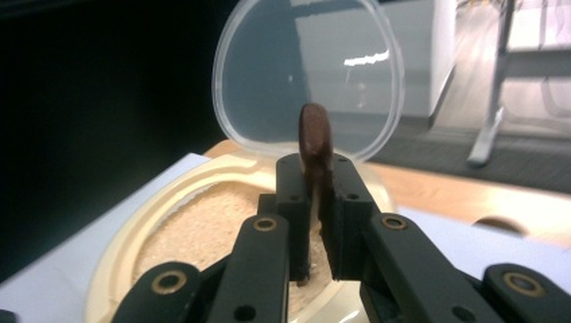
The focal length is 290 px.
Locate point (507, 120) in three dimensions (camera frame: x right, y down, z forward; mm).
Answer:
(1098, -201, 1436)

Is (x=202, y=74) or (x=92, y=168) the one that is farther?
(x=202, y=74)

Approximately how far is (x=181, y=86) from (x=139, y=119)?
9.10 inches

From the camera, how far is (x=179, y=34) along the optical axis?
1.25 meters

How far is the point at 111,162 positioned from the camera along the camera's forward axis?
115.4 centimetres

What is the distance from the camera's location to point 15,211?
962mm

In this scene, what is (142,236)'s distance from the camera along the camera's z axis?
21.0 centimetres

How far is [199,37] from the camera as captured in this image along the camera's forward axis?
4.307ft

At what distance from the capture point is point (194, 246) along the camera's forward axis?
0.20m

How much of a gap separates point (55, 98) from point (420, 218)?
116.6 cm

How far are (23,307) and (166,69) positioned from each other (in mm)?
1042

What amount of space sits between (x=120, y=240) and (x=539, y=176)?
1383 mm

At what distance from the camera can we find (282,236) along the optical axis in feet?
0.22

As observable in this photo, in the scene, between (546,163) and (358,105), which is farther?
(546,163)

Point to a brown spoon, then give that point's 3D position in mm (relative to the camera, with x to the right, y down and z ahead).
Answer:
(314,137), at (8, -7, 85)

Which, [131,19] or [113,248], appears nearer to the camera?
[113,248]

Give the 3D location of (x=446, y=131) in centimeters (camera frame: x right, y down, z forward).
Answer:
(87.6, -16.2, 158.1)

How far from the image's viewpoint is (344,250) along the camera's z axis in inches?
3.09
